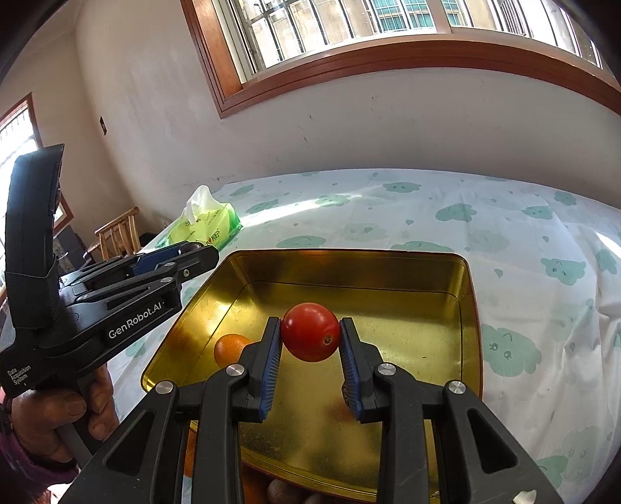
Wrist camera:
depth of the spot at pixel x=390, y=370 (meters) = 0.073
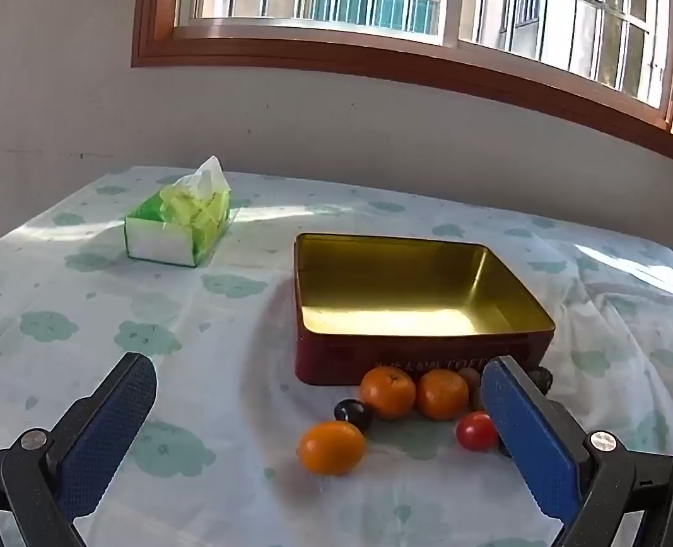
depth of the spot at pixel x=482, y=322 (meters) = 0.401
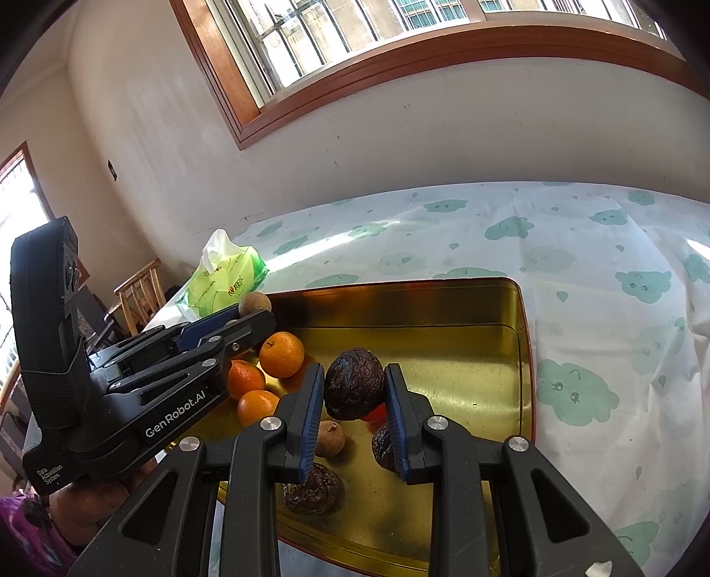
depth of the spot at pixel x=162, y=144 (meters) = 0.912
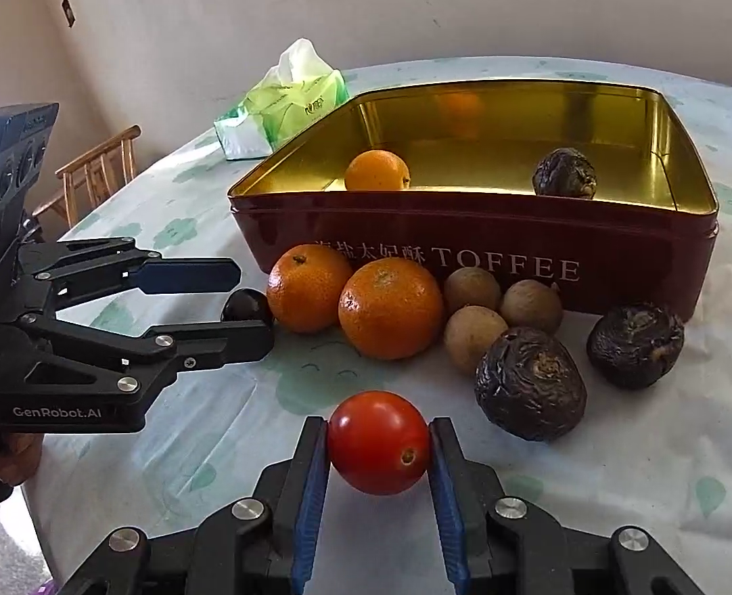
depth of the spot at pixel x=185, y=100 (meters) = 1.394
